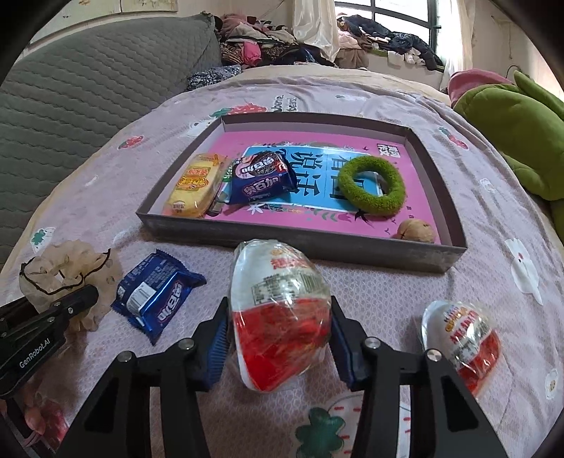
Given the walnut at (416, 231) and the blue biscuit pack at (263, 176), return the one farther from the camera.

blue biscuit pack

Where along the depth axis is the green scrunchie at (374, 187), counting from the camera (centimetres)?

20.8

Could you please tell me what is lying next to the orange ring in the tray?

The ring in the tray is actually green, and a small brown roundish object lies near it.

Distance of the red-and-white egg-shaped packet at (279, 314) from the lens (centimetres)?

8.0

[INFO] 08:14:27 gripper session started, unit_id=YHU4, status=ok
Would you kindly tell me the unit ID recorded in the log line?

The unit ID is YHU4.

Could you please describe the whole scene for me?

A black gripper is over a bed with a pale patterned bedspread, with a red-and-white packet between its jaws. Beyond it is a dark-rimmed tray holding a few small items, and other packets lie on the bed nearby. Piles of clothes can be seen in the background near a window.

